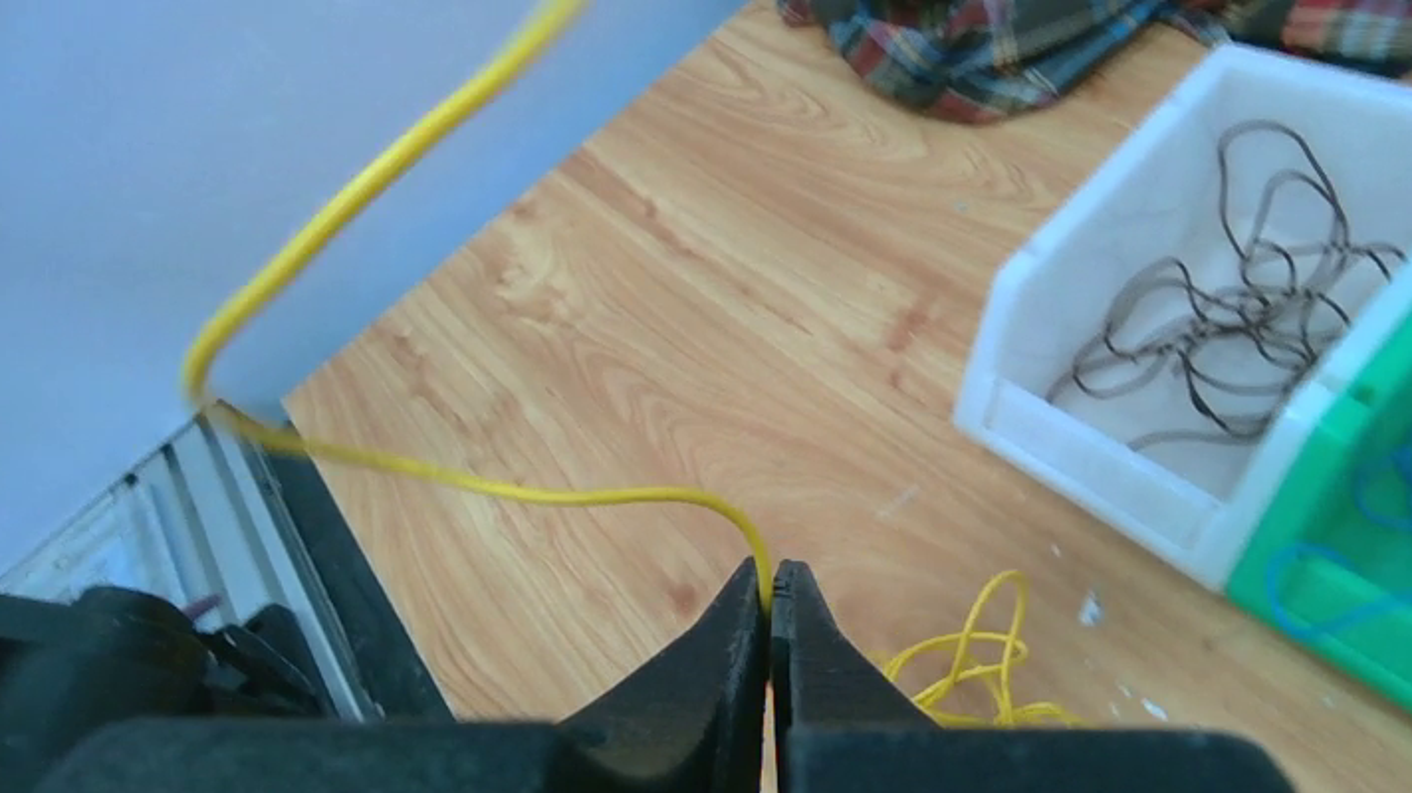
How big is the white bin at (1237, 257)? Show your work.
Actual size ≈ 18.6 cm
Edges: (1062, 494), (1370, 78)
Apparent size = √((1370 - 1062)² + (494 - 78)²) = 518 px
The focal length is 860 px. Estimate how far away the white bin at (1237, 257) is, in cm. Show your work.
Distance = focal length · actual size / apparent size = 860 · 18.6 / 518 = 30.9 cm
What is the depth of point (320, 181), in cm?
54.9
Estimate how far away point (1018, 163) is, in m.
0.454
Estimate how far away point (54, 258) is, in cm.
48.6
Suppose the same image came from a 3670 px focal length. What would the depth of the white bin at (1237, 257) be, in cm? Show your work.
Distance = focal length · actual size / apparent size = 3670 · 18.6 / 518 = 131.8 cm
